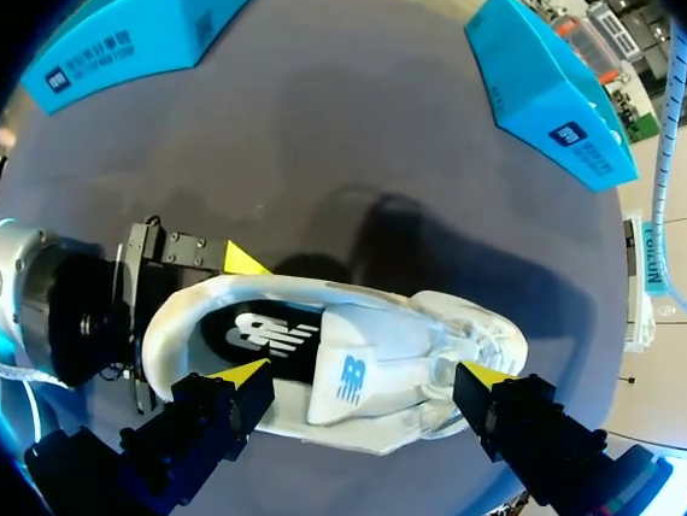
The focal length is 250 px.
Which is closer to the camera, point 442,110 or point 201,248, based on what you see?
point 201,248

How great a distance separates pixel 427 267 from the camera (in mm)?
229

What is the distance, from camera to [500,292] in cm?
24.7

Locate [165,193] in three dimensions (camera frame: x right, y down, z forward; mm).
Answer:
(-164, -61, 186)

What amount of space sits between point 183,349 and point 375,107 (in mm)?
271

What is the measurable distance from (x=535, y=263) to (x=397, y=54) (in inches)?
13.45

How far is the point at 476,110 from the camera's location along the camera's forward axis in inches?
10.87

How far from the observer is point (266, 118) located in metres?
0.21

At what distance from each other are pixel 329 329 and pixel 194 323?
0.208 ft

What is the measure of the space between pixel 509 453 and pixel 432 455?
0.744ft

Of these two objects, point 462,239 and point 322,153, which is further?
point 462,239

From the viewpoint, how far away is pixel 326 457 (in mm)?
186

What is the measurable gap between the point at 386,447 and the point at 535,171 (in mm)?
406

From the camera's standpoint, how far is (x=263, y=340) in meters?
0.16

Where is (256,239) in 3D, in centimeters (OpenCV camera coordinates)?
(-7.2, -1.6, 20.0)

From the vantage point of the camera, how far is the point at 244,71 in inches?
8.40

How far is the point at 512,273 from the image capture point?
255 mm

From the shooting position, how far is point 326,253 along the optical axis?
0.21m

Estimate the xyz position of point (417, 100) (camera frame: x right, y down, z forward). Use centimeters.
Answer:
(8.4, -19.1, 25.4)

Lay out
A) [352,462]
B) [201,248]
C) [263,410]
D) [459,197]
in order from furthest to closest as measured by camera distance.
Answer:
[459,197], [352,462], [201,248], [263,410]

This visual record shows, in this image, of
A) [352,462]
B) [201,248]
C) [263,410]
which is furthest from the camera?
[352,462]

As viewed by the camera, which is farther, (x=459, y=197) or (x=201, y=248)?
(x=459, y=197)

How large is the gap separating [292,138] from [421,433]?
0.813ft
